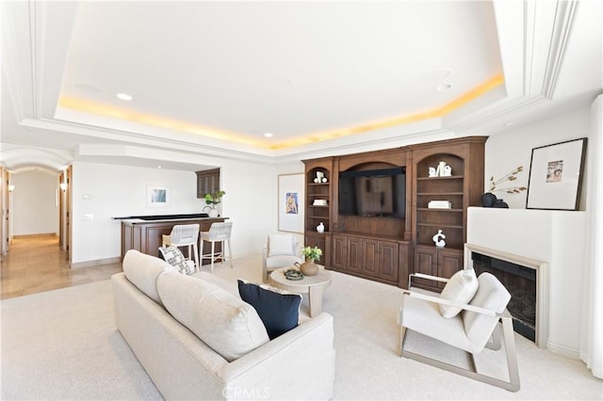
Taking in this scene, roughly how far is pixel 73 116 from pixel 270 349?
14.0 feet

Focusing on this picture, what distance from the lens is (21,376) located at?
2076mm

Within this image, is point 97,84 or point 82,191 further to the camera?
point 82,191

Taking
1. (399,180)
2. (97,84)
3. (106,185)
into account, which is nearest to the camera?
(97,84)

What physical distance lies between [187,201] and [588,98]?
7.66m

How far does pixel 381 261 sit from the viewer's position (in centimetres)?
461

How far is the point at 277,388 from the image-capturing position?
4.50 feet

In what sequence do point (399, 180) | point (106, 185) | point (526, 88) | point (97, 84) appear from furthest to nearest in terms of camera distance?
point (106, 185) → point (399, 180) → point (97, 84) → point (526, 88)

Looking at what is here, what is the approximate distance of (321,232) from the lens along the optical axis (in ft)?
18.9

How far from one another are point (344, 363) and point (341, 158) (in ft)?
13.0

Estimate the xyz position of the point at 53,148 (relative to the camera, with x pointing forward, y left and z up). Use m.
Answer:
(5.01, 4.87, 1.02)

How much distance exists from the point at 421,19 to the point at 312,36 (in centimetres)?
80

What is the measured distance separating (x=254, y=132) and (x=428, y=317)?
4.19 metres

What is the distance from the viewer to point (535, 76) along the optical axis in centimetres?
217

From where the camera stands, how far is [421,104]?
3.56m

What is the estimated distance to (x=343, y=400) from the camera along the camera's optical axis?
73.7 inches

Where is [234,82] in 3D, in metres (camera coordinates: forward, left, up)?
(2.88, 0.76, 1.33)

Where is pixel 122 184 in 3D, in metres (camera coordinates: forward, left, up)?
(5.96, 4.19, 0.38)

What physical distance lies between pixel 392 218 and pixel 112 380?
14.8ft

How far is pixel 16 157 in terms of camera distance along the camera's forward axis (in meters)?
5.36

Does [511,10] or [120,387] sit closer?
[511,10]

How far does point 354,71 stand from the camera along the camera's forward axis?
8.55 ft
